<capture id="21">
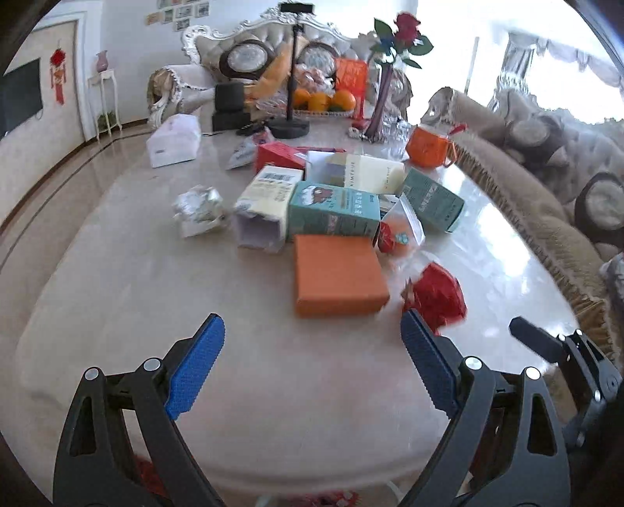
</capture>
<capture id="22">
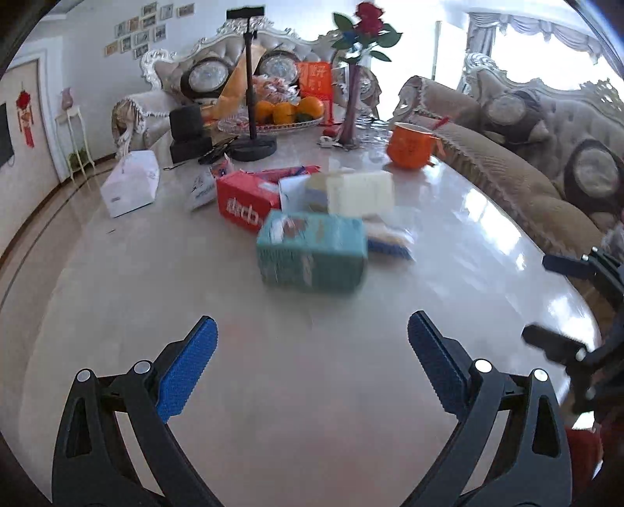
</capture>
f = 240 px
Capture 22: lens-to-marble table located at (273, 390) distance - 14 centimeters
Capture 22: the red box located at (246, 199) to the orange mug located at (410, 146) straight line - 31 centimeters
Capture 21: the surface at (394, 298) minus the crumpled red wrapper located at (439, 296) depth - 6 centimeters
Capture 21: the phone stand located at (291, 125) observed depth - 49 centimeters
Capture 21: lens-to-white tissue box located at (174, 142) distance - 34 centimeters
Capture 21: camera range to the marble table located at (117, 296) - 17 centimeters
